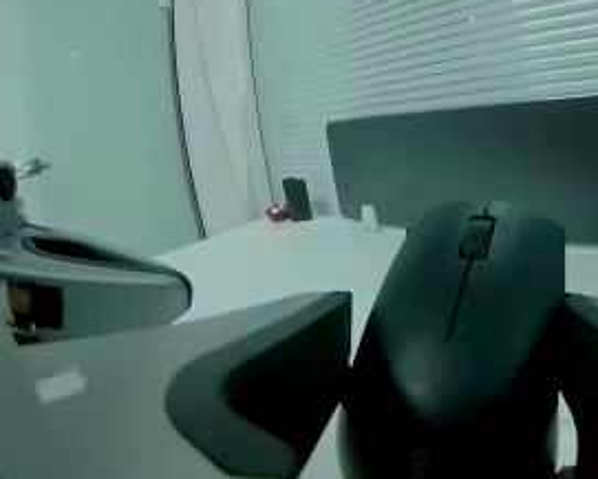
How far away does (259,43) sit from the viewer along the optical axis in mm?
949

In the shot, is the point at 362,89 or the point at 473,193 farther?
the point at 362,89

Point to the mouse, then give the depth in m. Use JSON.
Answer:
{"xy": [462, 356], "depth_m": 0.090}

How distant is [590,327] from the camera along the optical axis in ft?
0.235

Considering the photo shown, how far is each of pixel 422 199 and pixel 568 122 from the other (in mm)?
319

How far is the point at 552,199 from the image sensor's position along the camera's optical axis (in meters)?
0.399

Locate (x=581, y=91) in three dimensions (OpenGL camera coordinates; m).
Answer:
(0.384, 0.194, -0.317)

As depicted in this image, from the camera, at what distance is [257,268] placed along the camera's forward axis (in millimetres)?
719

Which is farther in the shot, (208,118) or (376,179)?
(208,118)

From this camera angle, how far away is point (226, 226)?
2246mm

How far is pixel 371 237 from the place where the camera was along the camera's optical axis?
2.367 feet

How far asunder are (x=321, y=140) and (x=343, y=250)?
310 mm

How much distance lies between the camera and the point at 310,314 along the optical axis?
104mm

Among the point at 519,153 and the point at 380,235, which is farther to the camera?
the point at 380,235

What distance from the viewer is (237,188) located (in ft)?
7.950

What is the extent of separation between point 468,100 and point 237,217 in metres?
2.035

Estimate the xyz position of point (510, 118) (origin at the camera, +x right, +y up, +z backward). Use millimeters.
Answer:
(305, 172, -402)

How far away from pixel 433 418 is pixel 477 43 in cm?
54.9
